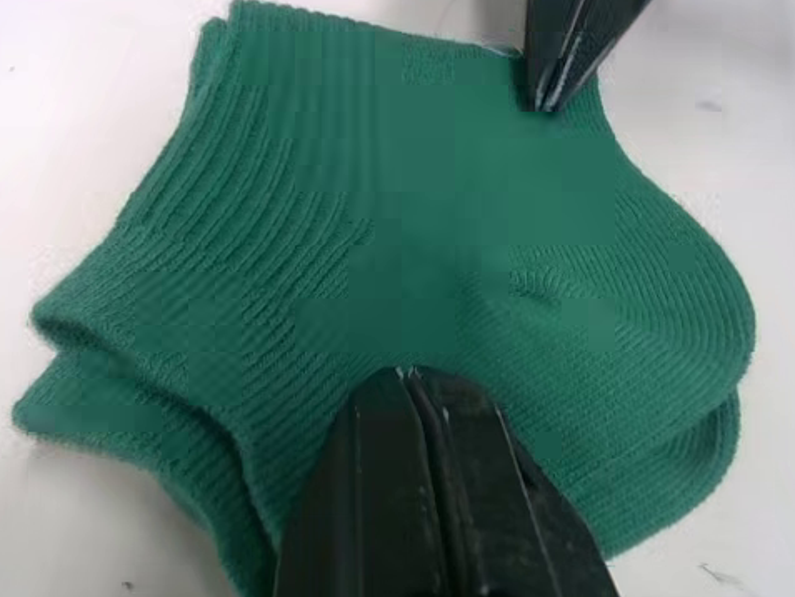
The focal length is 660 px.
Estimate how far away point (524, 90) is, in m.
0.132
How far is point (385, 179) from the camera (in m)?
0.116
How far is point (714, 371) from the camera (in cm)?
10.1
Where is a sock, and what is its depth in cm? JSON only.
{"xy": [354, 209], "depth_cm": 11.2}
